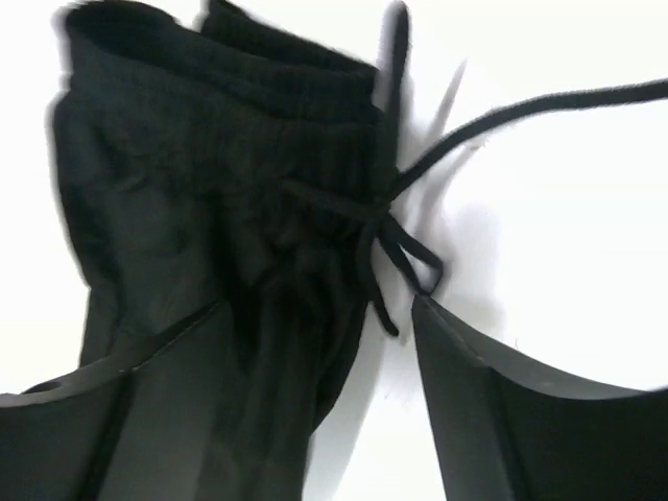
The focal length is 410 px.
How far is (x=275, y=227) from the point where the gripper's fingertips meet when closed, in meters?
0.042

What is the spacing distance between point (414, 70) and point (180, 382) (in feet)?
0.425

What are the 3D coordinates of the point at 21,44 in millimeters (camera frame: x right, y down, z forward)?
(-211, -140, 274)

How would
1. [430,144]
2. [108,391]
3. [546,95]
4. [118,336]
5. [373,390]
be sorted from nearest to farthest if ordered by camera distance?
[108,391] < [546,95] < [430,144] < [373,390] < [118,336]

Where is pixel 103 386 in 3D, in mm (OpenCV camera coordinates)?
(-42, 24, 75)

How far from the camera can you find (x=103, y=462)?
0.069m

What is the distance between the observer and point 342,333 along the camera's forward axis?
0.616 feet

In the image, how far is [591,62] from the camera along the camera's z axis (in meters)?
0.124

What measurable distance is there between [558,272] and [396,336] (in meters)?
0.078

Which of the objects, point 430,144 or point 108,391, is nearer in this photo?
point 108,391

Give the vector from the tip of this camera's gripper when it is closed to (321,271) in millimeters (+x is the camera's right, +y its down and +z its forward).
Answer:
(-1, -11, 28)

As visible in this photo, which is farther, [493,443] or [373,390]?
[373,390]

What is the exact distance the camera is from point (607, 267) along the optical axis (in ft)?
0.469

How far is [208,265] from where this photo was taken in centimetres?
18.1

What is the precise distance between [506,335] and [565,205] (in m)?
0.059

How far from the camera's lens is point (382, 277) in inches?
7.43

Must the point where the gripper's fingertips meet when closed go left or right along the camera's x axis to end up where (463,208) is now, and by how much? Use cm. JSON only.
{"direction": "right", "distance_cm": 5.5}

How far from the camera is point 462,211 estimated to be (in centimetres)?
16.1

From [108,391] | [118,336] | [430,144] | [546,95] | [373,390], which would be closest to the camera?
[108,391]

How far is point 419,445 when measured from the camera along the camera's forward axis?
0.717 ft

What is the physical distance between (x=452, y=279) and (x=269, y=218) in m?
0.080

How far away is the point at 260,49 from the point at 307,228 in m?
0.076

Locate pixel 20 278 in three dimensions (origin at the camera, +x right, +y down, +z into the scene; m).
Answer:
(-0.323, 0.025, 0.417)

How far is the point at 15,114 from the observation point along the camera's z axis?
0.309 m

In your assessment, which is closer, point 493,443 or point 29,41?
point 493,443

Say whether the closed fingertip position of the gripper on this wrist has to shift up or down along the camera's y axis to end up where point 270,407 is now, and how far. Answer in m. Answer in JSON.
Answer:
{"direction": "down", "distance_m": 0.049}

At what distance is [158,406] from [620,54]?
0.512 ft
